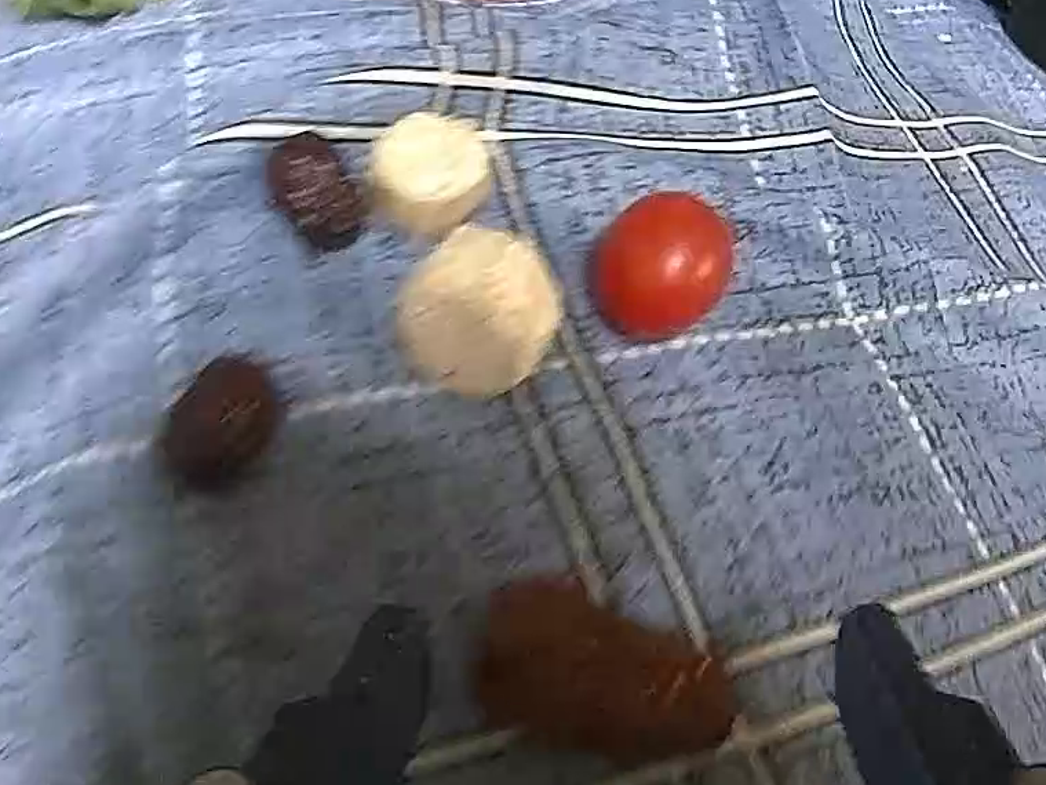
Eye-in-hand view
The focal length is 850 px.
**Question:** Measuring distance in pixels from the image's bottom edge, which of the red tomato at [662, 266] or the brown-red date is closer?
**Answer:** The brown-red date

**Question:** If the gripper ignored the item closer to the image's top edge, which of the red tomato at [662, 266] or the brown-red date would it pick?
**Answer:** The brown-red date

